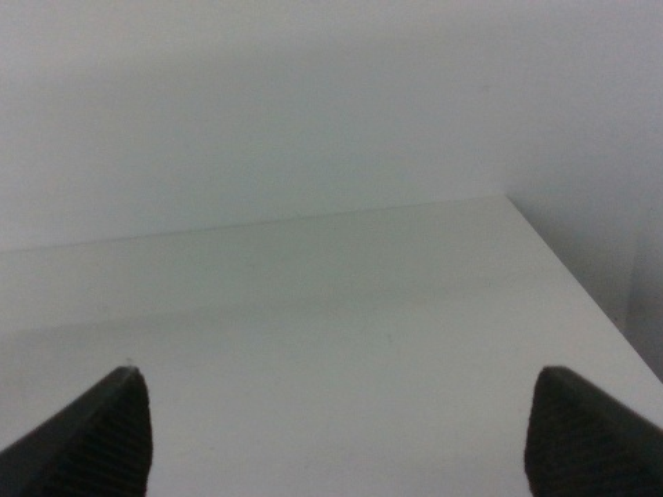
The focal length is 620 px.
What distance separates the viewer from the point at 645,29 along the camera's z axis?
59.7cm

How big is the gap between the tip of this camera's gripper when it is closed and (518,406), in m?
0.294

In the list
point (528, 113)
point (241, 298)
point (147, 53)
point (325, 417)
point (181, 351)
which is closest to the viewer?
point (325, 417)

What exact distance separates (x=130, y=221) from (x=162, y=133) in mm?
105

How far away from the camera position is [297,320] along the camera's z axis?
1.592 feet

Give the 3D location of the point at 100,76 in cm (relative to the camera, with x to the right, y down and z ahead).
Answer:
(-21.7, -16.1, 58.0)

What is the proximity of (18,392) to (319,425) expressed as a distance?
0.707 ft

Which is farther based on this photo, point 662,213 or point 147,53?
point 662,213

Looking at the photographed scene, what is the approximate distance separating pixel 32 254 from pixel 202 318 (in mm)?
245

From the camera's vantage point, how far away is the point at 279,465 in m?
0.355

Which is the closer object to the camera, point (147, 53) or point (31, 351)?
point (31, 351)

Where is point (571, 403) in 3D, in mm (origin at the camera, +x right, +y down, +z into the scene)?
(39, 25, 104)

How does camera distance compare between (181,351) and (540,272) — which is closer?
(181,351)

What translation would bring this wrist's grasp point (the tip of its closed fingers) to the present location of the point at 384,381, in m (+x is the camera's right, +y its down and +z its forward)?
(0.033, 0.057, 0.295)

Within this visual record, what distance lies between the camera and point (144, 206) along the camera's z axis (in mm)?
645

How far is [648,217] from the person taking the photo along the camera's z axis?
2.226 ft

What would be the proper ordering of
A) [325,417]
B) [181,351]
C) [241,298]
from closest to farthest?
[325,417], [181,351], [241,298]

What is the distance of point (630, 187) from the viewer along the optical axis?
66.8 centimetres

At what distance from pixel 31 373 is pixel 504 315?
349 millimetres

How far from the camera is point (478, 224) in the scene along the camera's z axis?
0.612 meters

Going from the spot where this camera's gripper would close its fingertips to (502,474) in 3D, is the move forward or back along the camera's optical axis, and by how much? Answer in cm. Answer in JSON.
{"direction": "forward", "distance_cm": 22.2}

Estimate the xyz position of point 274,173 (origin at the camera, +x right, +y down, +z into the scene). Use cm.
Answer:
(-5.9, -7.7, 63.7)

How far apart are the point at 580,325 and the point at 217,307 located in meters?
0.276

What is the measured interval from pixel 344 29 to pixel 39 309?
0.369m

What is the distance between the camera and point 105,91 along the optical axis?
0.587 meters

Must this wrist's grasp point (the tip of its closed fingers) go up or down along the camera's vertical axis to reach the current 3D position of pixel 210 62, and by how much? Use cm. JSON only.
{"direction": "up", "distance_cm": 20.5}

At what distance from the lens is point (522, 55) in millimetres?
601
